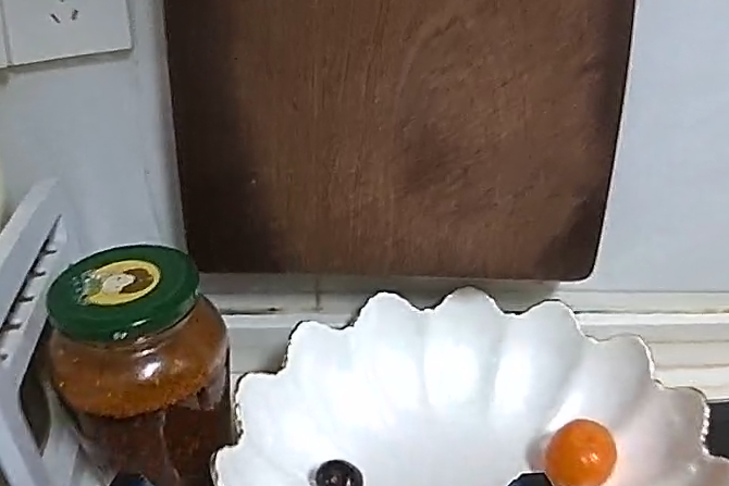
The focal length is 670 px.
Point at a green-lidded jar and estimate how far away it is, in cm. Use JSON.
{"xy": [134, 351], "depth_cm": 32.5}
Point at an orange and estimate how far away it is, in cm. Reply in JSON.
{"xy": [582, 449], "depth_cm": 37.2}
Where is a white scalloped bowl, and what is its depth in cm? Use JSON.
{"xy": [448, 400], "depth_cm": 45.1}
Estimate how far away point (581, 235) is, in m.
0.406
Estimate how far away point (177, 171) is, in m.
0.397
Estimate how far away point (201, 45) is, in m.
0.353
